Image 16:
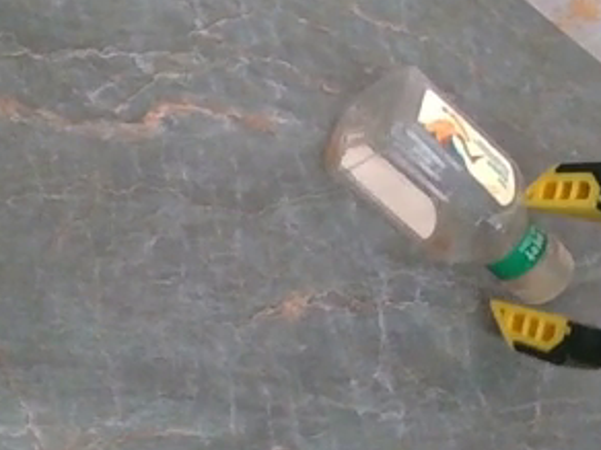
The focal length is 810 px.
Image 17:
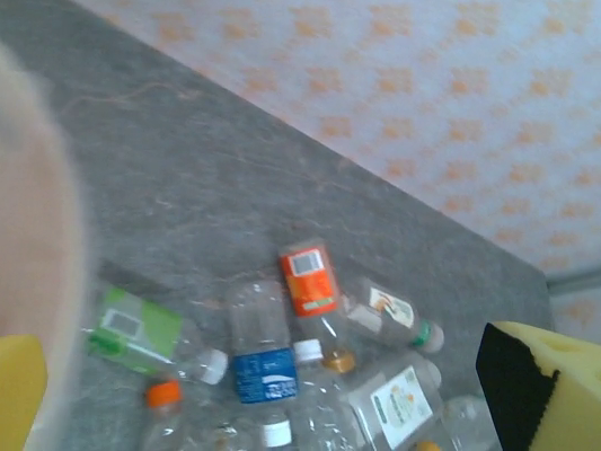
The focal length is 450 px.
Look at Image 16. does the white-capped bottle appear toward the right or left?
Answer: right
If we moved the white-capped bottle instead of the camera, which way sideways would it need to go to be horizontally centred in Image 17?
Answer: right
